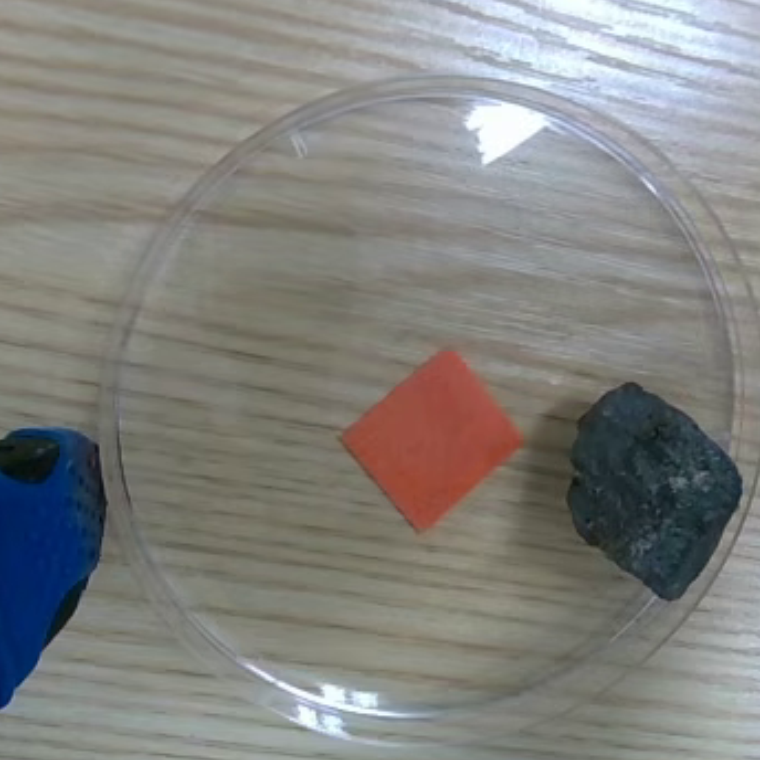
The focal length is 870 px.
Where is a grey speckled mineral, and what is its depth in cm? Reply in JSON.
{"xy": [655, 491], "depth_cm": 12.4}
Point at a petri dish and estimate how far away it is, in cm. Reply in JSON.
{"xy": [409, 219], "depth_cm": 12.2}
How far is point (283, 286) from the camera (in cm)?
12.2
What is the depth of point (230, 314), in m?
0.122
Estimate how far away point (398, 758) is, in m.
0.142
